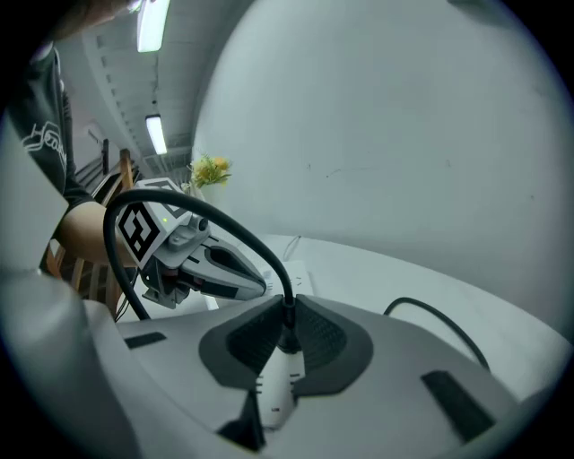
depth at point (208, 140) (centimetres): 113
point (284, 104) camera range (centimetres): 35
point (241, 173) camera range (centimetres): 72
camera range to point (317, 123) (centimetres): 30
